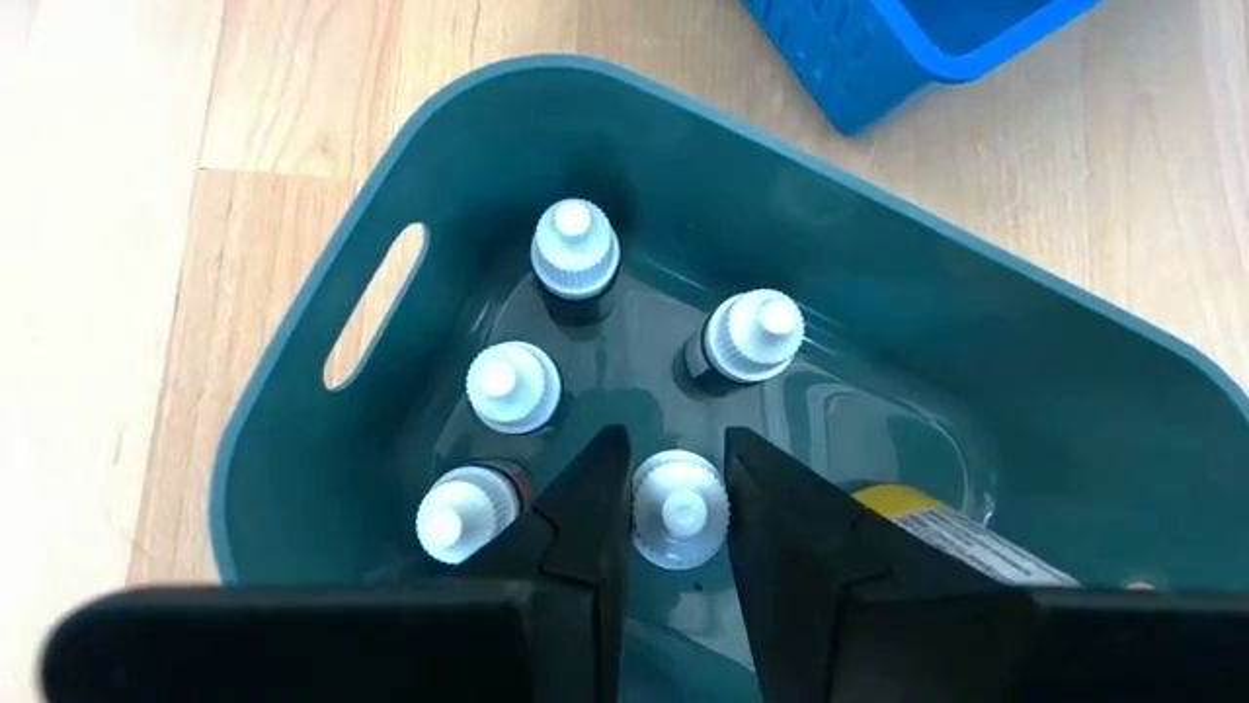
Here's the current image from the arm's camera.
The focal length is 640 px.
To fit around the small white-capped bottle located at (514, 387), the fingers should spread 17 millimeters.
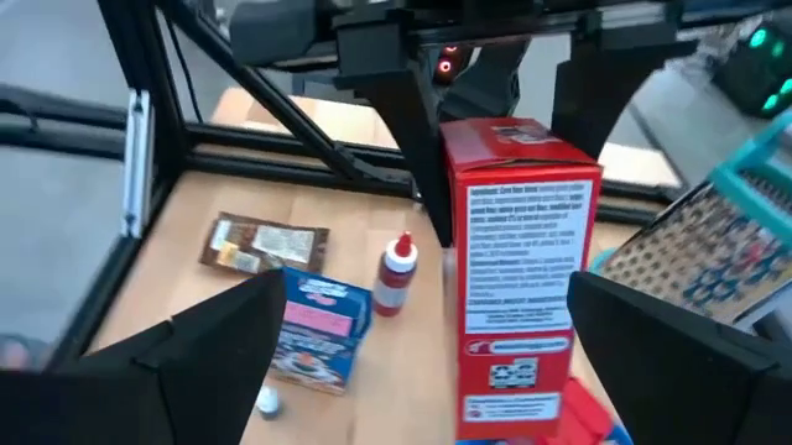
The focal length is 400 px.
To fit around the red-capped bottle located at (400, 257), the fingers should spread 31 millimeters.
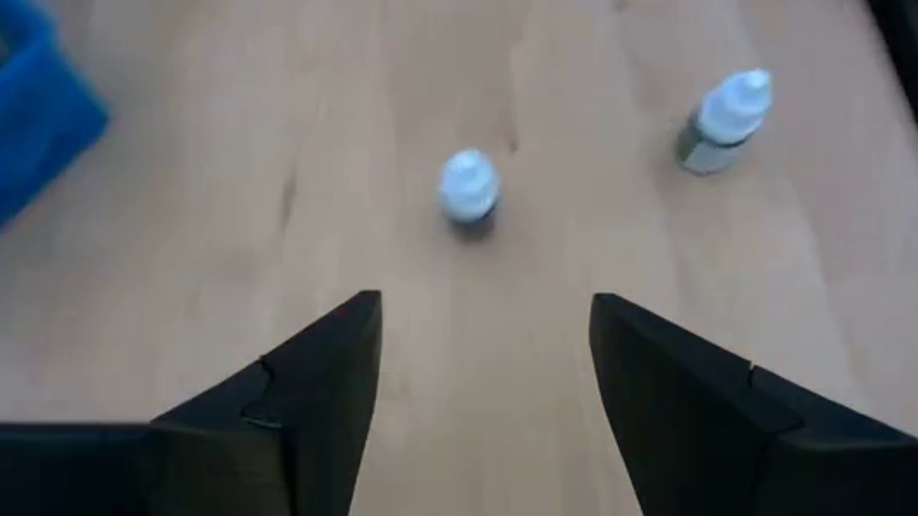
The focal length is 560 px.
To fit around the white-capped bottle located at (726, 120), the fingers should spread 17 millimeters.
